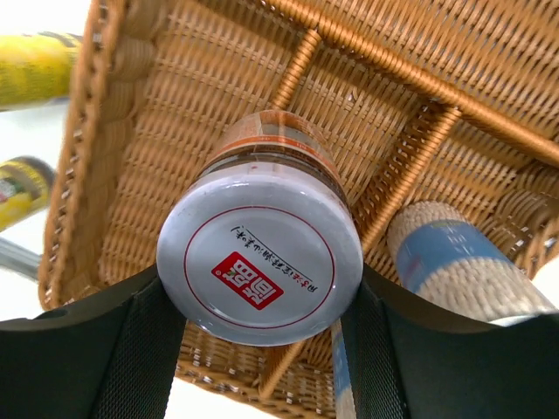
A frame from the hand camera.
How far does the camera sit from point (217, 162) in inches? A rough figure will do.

4 inches

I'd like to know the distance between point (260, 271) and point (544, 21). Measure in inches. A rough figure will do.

9 inches

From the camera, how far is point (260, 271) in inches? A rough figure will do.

4 inches

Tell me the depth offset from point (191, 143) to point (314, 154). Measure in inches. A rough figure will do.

-5 inches

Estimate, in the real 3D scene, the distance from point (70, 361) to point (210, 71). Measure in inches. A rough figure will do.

8 inches

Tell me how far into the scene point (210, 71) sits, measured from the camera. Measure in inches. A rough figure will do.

9 inches

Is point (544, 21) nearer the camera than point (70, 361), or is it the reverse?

point (70, 361)

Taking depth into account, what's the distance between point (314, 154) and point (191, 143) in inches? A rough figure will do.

6 inches

